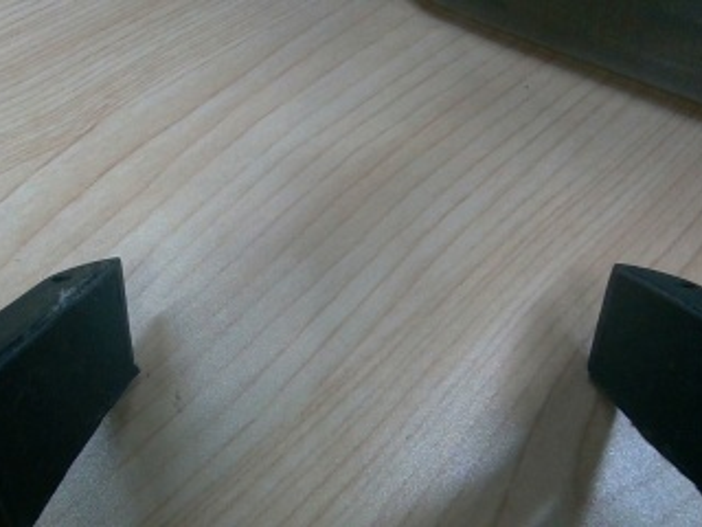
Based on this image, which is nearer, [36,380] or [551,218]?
[36,380]

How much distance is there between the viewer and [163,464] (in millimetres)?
86

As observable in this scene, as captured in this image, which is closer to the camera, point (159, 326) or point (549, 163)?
point (159, 326)

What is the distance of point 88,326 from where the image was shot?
0.232 feet

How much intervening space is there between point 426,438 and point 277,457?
28 millimetres

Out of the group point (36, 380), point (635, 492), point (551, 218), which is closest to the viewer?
point (36, 380)

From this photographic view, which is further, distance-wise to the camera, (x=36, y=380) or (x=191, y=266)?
(x=191, y=266)

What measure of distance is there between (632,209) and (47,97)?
15.0 cm

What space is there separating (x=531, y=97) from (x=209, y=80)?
0.284 feet

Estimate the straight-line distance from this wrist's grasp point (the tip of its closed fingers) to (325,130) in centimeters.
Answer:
3.8

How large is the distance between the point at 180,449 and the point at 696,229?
0.404 feet

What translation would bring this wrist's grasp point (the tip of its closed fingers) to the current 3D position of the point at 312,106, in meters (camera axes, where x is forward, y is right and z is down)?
(0.012, -0.012, -0.043)

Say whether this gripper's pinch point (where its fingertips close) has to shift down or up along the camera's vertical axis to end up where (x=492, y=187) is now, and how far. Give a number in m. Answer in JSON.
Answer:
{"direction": "up", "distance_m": 0.020}

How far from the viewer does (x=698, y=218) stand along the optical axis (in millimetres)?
117

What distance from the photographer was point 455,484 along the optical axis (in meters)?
0.088

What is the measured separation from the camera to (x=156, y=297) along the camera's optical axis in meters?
0.099

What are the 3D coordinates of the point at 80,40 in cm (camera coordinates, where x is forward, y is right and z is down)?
(12.9, -7.7, -6.4)

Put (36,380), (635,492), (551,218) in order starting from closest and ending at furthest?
(36,380), (635,492), (551,218)

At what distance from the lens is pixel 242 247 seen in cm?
10.6

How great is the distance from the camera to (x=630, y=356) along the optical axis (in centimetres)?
8.1

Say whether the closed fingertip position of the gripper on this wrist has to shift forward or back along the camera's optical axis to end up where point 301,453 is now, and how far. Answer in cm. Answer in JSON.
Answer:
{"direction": "back", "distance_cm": 2.4}

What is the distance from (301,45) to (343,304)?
7.8cm

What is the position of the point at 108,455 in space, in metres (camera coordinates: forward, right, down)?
(0.085, -0.045, 0.036)

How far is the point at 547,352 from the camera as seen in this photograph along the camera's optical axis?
0.329 feet

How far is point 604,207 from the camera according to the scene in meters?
0.117

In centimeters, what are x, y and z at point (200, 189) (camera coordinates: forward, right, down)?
(11.1, -3.6, -1.8)

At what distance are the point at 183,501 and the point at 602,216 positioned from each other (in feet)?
0.357
